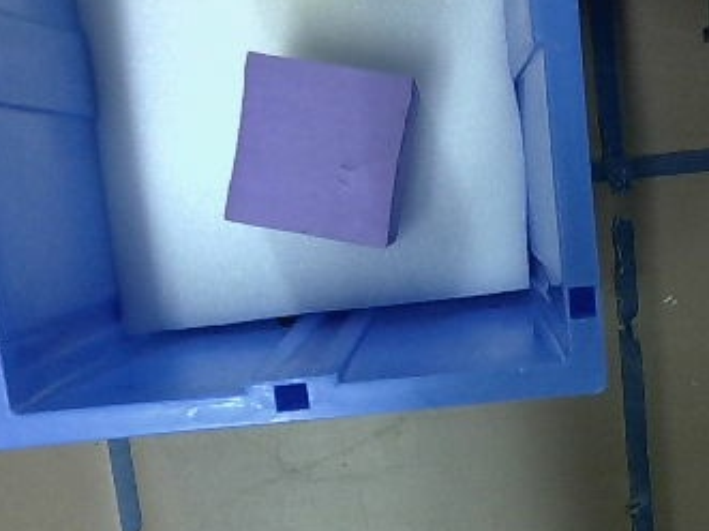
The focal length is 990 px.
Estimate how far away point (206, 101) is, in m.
0.400
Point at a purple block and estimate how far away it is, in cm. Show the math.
Position in the image: (322, 150)
Edges: (306, 234), (334, 65)
Size in the image = √((334 - 306)² + (234 - 65)²) = 171 px
True size ≈ 5.9 cm
Distance = focal length × true size / size in the image = 990 × 5.9 / 171 = 34.2 cm
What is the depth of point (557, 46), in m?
0.298
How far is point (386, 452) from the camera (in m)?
0.462
